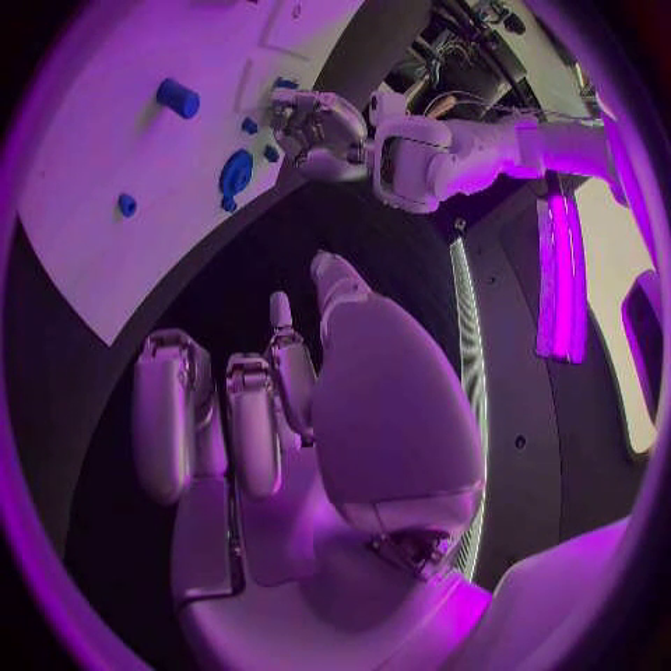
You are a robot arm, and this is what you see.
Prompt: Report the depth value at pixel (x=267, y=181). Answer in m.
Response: It's about 0.328 metres away.

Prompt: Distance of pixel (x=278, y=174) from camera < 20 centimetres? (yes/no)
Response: no

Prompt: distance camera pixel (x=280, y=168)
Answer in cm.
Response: That's 35.8 centimetres.

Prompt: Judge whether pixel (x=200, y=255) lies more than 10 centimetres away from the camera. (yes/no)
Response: yes

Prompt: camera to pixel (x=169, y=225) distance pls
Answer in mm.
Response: Its depth is about 163 millimetres.

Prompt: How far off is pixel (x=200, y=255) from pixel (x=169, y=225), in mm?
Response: They're about 130 millimetres apart.

